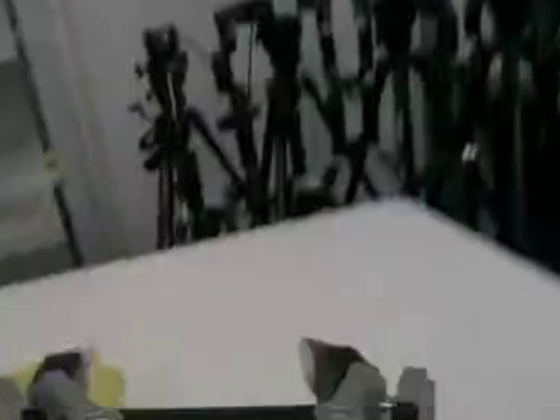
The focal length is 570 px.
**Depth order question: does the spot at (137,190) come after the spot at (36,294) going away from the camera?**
Yes.

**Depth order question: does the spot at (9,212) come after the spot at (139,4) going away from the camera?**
No.

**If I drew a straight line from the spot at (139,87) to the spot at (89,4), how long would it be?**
0.26 m.

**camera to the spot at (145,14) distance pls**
1.56 m.

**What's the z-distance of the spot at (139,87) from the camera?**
1.58 m.

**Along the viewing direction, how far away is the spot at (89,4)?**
1.51 m.

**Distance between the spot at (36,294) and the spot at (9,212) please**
0.62 m.

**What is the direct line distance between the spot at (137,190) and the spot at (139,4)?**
0.52 m.

